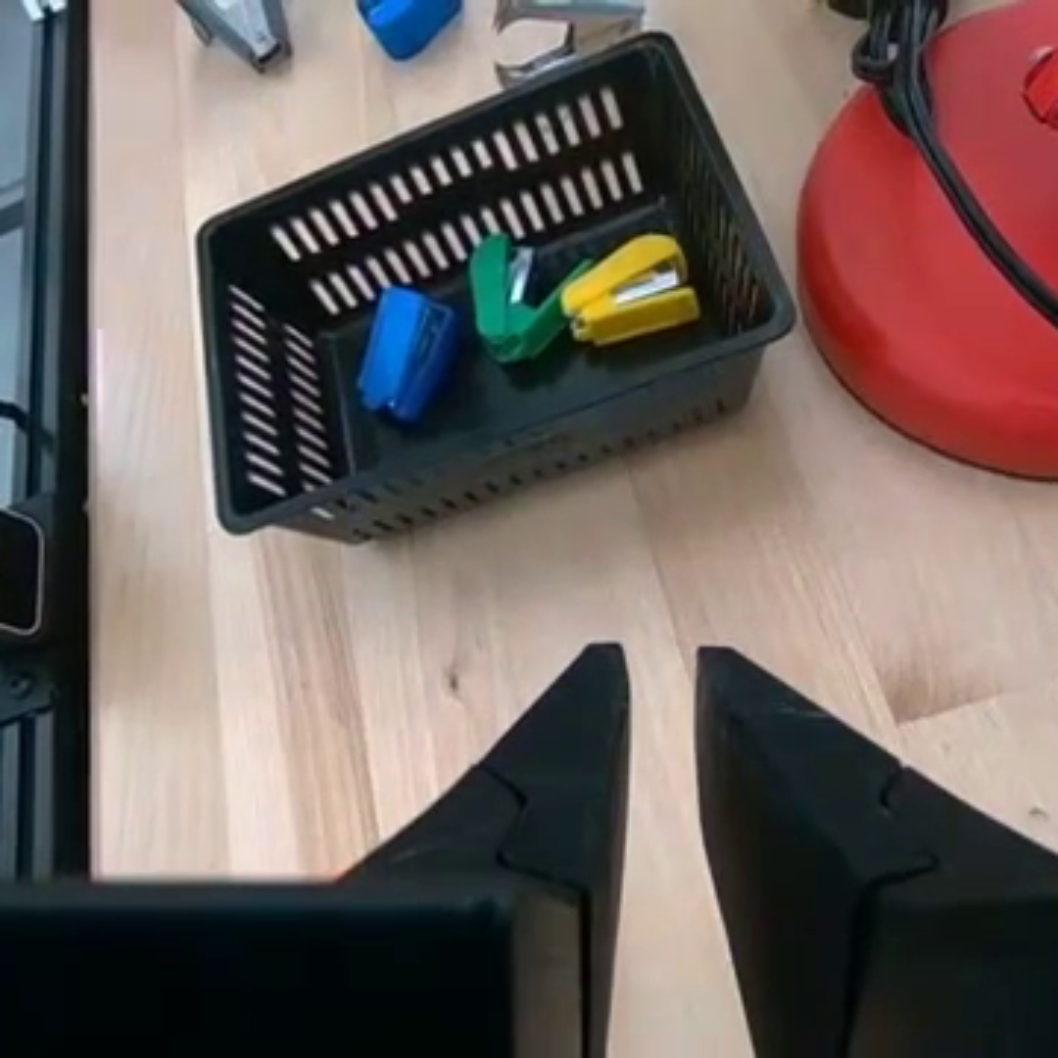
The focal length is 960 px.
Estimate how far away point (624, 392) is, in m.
0.235
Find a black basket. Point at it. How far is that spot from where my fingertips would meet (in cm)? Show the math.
Where the fingertips would meet: pixel (671, 691), depth ≈ 10.9 cm
Black basket: pixel (277, 442), depth ≈ 27.2 cm
Ahead = object depth - fingertip depth = 27.2 - 10.9 = 16.3 cm
Right of the fingertips ≈ -9.6 cm
Down from the fingertips ≈ -4.3 cm
Distance = √(ahead² + right² + down²) = √(16.3² + (-9.6)² + (-4.3)²) = 19.4 cm
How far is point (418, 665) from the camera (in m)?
0.278
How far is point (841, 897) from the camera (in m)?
0.063
